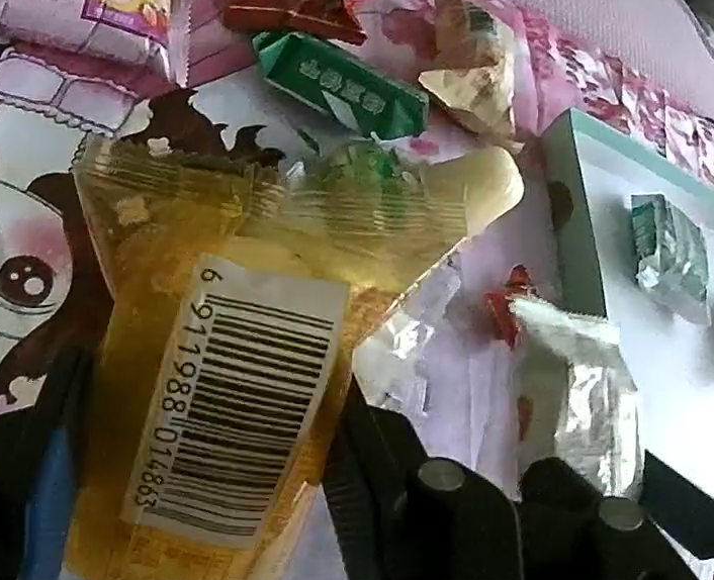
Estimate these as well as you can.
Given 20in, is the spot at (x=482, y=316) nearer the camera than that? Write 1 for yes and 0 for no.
1
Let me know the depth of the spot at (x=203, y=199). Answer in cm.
Approx. 10.4cm.
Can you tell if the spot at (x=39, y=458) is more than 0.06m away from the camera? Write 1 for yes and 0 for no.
1
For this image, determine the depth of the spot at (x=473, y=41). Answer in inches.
Approx. 12.4in.
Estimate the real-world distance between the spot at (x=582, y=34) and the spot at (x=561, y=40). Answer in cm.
Approx. 5.8cm.
